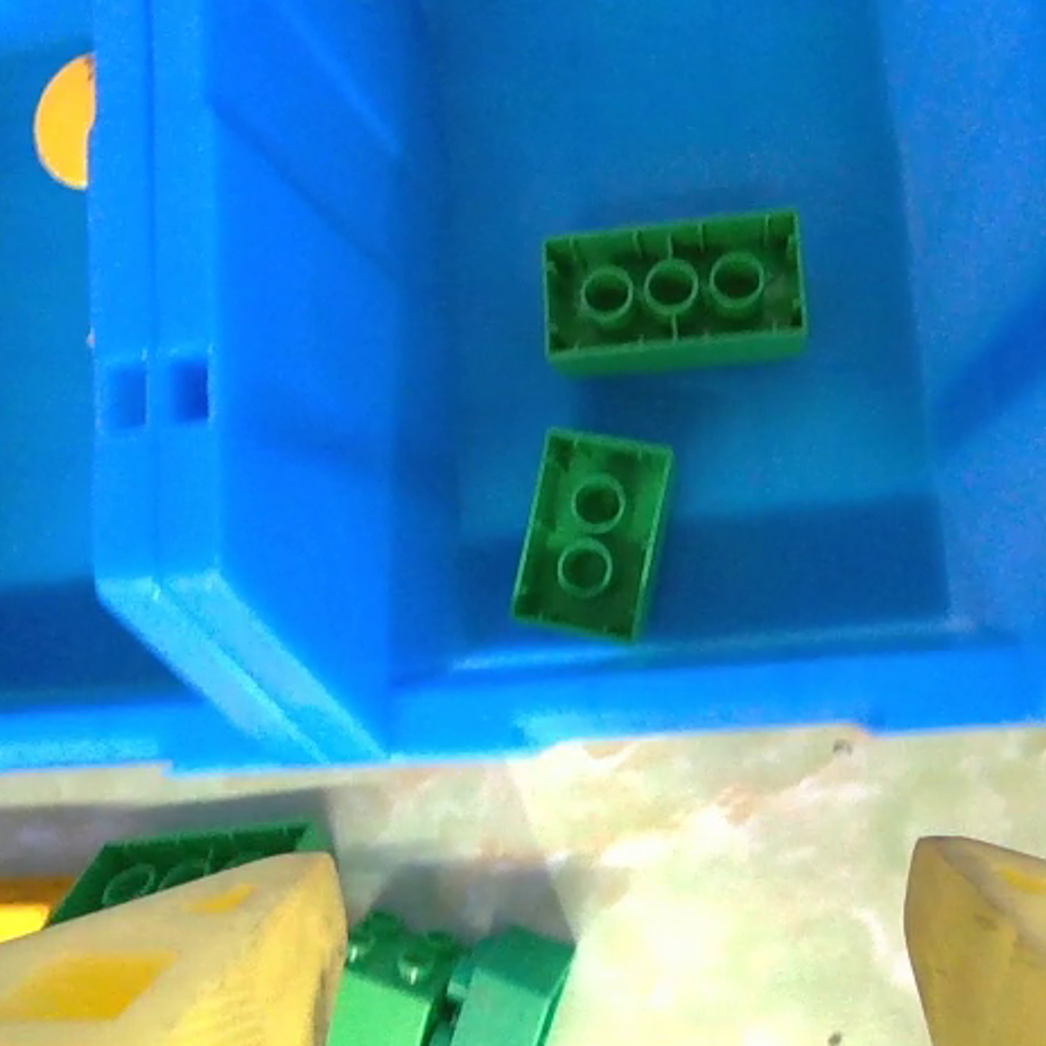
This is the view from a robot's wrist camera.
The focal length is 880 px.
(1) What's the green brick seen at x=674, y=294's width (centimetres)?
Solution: About 3 cm
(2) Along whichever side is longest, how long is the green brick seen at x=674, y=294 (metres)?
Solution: About 0.06 m
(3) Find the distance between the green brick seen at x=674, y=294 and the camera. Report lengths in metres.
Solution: About 0.22 m
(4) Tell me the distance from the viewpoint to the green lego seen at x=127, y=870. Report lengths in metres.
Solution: About 0.23 m
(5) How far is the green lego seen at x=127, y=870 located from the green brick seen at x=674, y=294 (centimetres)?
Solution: About 21 cm
